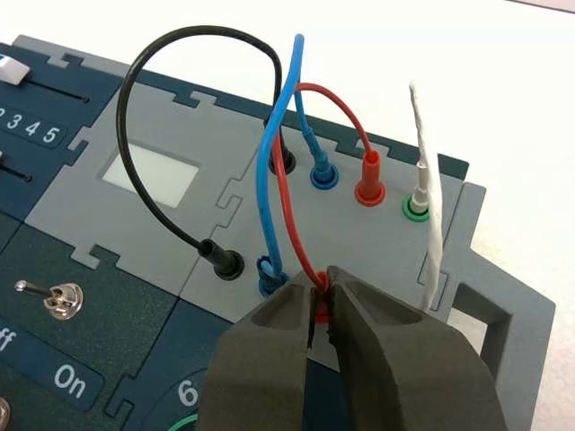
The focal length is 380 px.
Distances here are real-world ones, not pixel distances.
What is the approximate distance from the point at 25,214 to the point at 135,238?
0.07 meters

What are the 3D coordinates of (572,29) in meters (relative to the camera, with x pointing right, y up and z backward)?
(0.218, 0.142, -0.285)

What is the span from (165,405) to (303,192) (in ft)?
0.37

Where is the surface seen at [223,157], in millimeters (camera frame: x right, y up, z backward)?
(-34, 31, -204)

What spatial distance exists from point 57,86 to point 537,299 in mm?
290

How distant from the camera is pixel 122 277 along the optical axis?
185 millimetres

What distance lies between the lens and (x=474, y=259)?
6.53 inches

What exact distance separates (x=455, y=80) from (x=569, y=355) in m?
0.20

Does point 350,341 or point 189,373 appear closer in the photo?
point 350,341

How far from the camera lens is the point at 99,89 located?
9.34 inches

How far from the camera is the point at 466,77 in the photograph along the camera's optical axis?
28.1 cm

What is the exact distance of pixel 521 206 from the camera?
0.24 meters

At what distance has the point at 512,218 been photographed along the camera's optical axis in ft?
0.80

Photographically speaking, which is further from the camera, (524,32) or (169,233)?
(524,32)

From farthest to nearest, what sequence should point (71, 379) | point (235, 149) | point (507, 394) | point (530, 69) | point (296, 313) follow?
1. point (530, 69)
2. point (235, 149)
3. point (71, 379)
4. point (507, 394)
5. point (296, 313)

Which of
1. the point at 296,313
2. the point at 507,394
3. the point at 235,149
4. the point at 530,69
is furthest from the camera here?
the point at 530,69

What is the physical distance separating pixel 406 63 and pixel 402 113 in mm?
46

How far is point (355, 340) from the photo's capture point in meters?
0.10

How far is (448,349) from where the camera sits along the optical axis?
0.248 ft

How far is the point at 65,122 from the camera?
0.755 feet

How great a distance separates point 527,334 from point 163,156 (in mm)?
194

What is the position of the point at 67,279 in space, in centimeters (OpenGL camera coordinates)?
(-10.8, -3.2, -18.9)

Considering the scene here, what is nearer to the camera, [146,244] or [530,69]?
[146,244]
